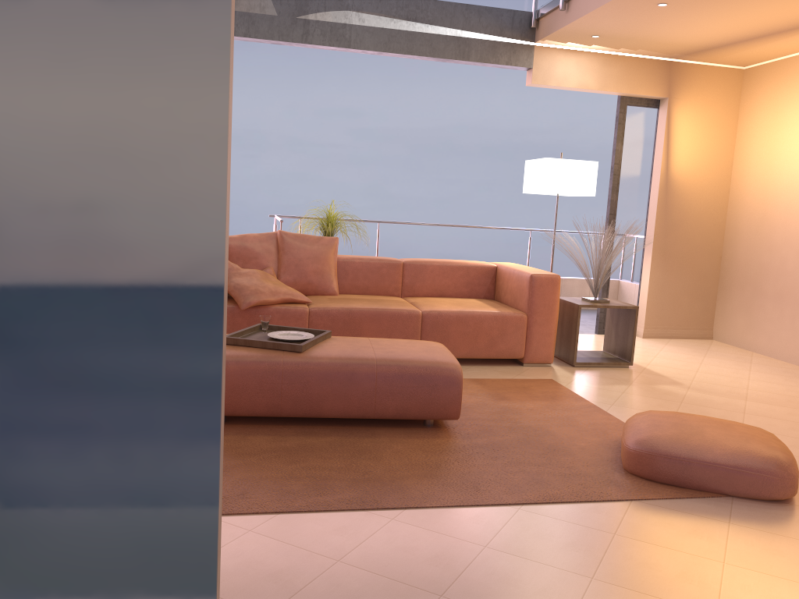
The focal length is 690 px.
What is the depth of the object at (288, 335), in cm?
357.3
